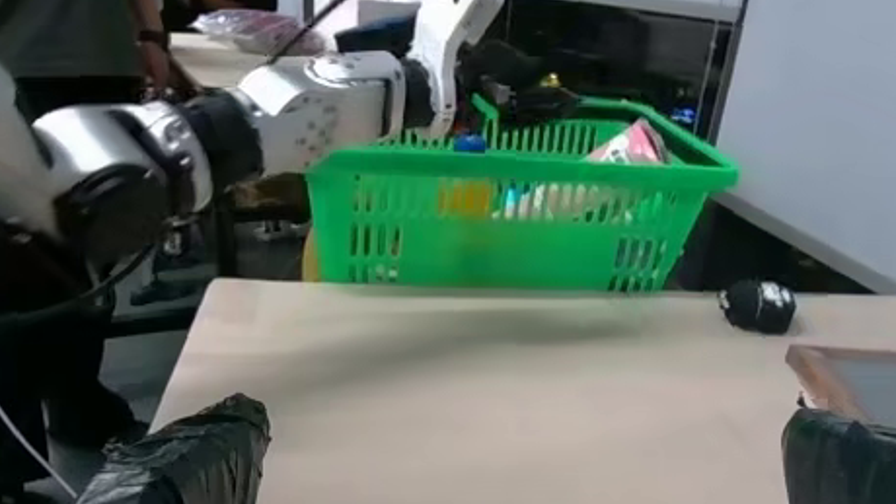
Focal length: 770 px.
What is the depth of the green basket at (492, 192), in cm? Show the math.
Actual size ≈ 33.1 cm
Endpoints: (308, 187), (705, 198)
Size in the image = √((705 − 308)² + (198 − 187)²) = 397 px
Depth = focal length × actual size / size in the image = 770 × 33.1 / 397 = 64.2 cm
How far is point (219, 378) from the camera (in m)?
0.500
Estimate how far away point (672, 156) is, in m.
0.707
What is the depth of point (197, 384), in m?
0.493
